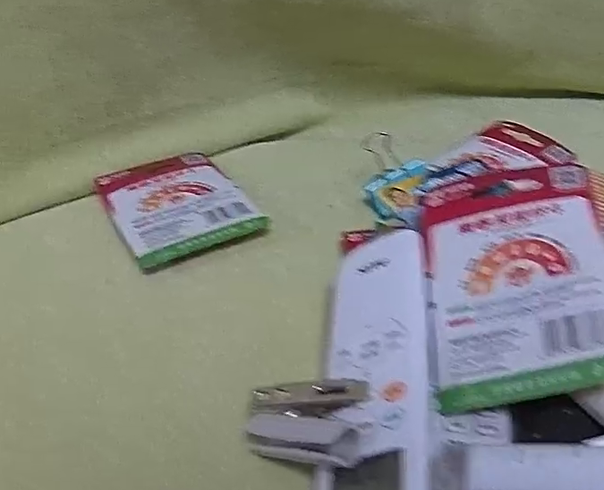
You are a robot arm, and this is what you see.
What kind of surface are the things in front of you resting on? They are resting on a light green fabric surface.
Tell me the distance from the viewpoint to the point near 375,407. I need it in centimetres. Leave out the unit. 24.1
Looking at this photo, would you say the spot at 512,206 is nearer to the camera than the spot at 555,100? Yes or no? Yes.
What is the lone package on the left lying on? The green cloth.
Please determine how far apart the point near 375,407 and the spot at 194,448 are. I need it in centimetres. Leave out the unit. 7.6
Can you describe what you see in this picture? Several flat red, white and green packages, a long white box, a blue item with a wire clip and some metallic pieces lie on a pale green cloth, with one package set apart from the rest.
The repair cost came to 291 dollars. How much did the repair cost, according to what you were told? The repair cost 291 dollars.
